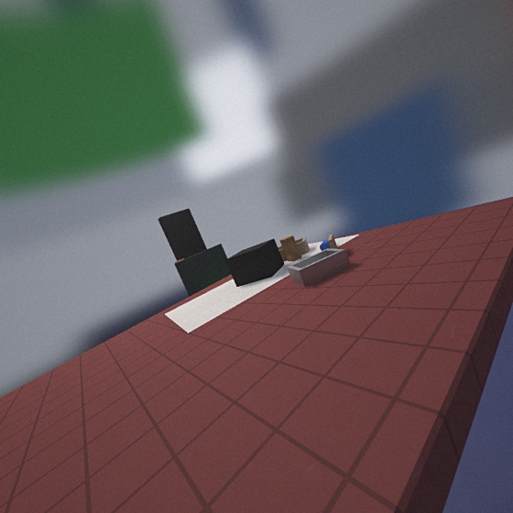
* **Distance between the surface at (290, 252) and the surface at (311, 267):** 8.5 inches
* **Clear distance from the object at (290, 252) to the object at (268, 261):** 0.6 inches
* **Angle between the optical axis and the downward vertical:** 83°
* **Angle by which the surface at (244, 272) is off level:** 90°
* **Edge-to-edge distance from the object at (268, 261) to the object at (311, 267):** 3.9 inches
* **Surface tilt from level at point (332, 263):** 90°
